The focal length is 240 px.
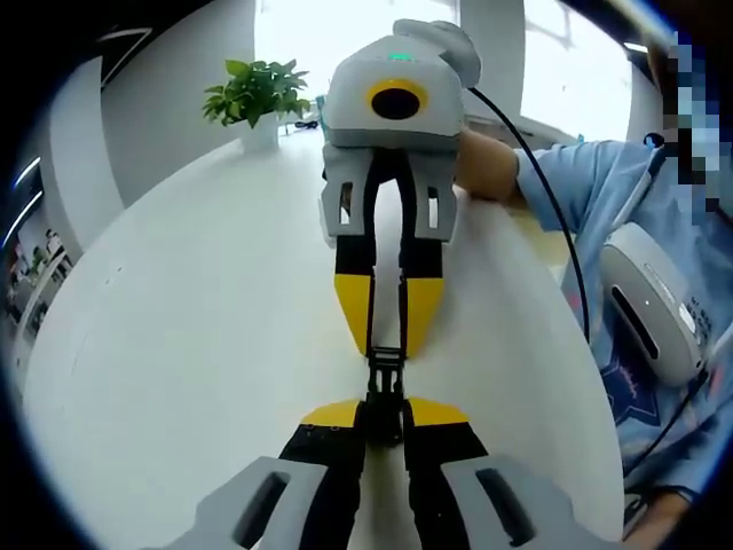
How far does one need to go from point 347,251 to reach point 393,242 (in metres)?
0.115

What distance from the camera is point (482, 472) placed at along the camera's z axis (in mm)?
50

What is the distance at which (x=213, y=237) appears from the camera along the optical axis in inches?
10.25

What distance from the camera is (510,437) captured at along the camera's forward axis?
0.347 feet

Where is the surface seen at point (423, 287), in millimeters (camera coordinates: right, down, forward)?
(25, 0, 128)

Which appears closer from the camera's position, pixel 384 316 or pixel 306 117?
pixel 384 316

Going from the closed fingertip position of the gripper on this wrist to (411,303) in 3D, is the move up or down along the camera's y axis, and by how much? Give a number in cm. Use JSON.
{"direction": "up", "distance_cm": 4.2}

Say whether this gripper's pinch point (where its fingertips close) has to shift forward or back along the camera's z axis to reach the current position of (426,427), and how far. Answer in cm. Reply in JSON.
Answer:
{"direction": "back", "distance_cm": 4.7}

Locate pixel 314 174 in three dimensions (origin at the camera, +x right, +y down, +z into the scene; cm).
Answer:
(-11.4, -20.5, 39.7)

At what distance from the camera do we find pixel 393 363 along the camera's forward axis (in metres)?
0.135

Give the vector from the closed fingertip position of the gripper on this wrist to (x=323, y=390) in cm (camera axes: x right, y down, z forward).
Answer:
(-2.9, 1.1, 0.9)

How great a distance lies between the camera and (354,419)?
85 millimetres

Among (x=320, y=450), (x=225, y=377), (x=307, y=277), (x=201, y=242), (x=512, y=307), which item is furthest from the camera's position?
(x=201, y=242)

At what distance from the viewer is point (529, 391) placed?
125 mm

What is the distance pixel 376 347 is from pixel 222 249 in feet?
0.722

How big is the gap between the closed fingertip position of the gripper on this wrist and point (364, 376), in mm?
17

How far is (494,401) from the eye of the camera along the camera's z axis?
0.406ft

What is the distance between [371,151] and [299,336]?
0.129 metres

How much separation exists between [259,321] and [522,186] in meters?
0.345

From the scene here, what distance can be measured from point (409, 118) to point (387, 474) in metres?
0.182

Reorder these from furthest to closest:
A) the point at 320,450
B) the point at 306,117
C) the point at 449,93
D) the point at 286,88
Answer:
the point at 306,117 > the point at 286,88 > the point at 449,93 > the point at 320,450

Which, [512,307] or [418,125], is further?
[512,307]

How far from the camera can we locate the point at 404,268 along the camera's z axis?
0.132m

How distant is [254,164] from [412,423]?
65.9 cm

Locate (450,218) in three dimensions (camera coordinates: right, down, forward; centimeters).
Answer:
(4.2, -3.9, 12.9)

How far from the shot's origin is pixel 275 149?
0.622 metres

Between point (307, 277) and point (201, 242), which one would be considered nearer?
point (307, 277)
